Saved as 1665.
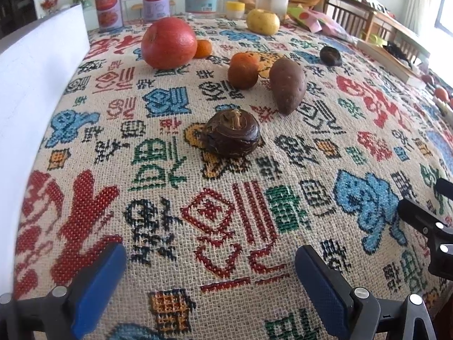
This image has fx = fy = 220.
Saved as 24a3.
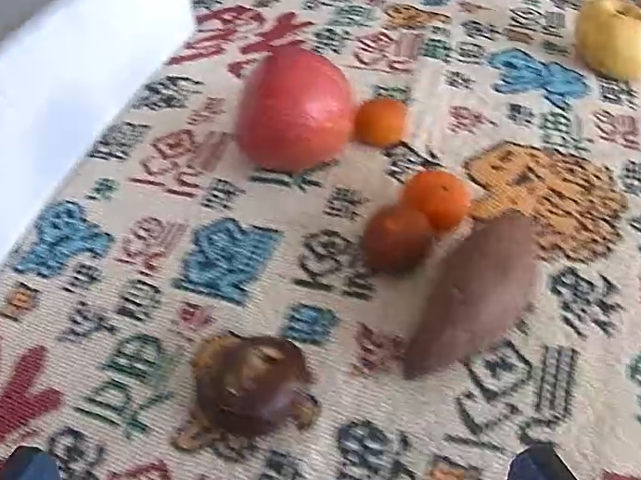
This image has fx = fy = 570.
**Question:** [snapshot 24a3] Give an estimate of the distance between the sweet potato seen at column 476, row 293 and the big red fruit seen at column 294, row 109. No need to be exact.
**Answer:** It comes to 13 centimetres.

